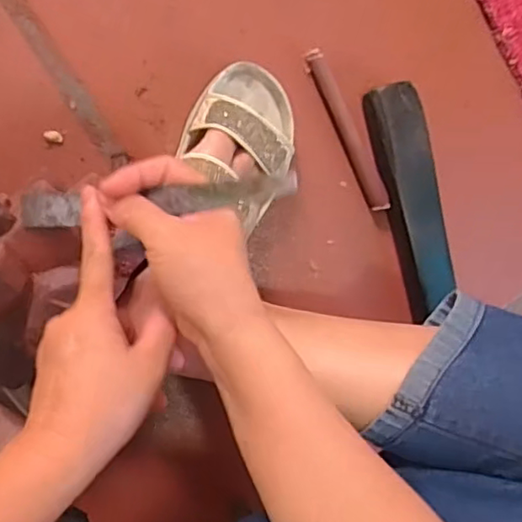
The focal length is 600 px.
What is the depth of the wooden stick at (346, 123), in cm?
50.9
